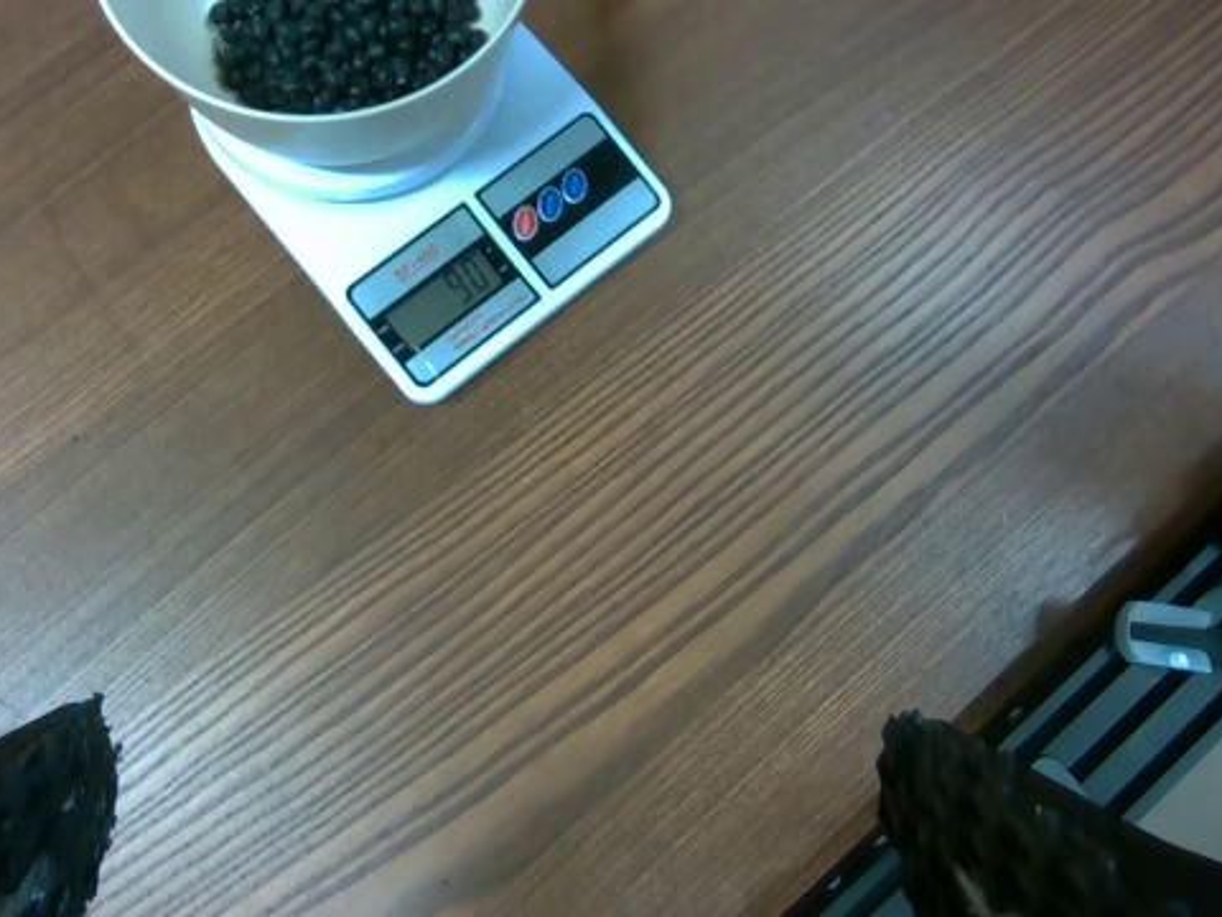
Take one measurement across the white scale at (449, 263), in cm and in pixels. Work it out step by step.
True size ≈ 15.2 cm
Opposite edges: (305, 269), (561, 63)
Size in pixels = √((561 − 305)² + (269 − 63)²) = 329 px
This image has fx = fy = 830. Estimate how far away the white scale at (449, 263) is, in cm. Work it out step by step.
Distance from the camera = focal length × true size ÷ size in pixels = 830 × 15.2 ÷ 329 = 38.3 cm
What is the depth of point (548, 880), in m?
0.342
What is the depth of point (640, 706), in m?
0.355
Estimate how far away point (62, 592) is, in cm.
35.5
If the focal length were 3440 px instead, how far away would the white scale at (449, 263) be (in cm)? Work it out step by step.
Distance from the camera = focal length × true size ÷ size in pixels = 3440 × 15.2 ÷ 329 = 158.9 cm
